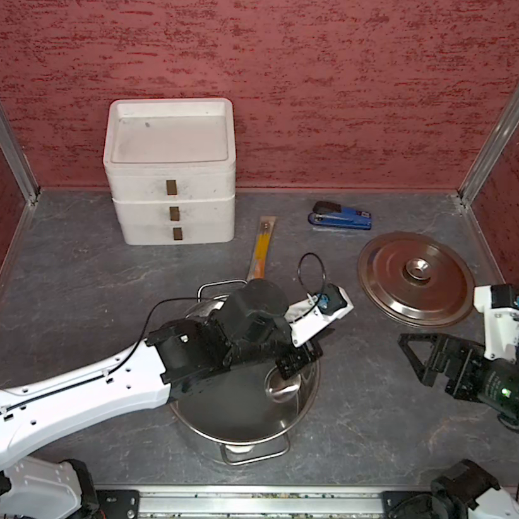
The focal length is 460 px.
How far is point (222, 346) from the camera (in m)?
0.531
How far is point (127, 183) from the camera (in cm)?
96.5
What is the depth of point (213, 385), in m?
0.534
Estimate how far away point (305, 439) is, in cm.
83.8
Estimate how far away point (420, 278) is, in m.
1.040
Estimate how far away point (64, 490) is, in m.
0.604
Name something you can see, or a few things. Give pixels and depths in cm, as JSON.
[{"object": "steel pot lid", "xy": [417, 280], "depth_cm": 103.8}, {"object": "white three-drawer storage box", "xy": [170, 165], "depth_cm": 93.1}, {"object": "blue black stapler", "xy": [333, 215], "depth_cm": 114.9}]
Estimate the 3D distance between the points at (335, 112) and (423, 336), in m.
0.652
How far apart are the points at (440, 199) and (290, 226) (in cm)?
42.1
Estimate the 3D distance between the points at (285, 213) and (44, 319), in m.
0.629
